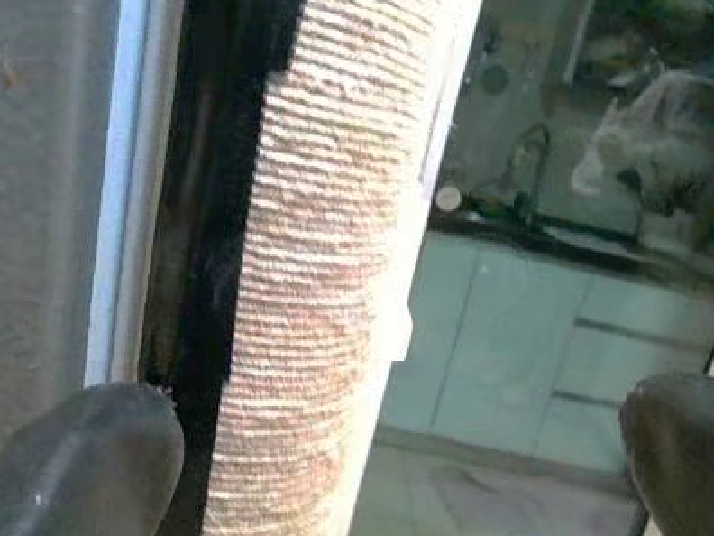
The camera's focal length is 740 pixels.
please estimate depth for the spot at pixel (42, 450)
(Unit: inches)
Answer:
It's about 2.8 in away.
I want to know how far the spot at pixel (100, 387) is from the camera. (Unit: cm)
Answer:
The camera is 8.9 cm from the spot at pixel (100, 387).
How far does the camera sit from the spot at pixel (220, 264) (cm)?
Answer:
It's roughly 10.2 cm from the lens.
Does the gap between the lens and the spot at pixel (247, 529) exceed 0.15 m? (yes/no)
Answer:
no
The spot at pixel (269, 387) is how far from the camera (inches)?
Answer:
4.3 in.
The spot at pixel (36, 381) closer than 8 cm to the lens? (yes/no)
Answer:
no
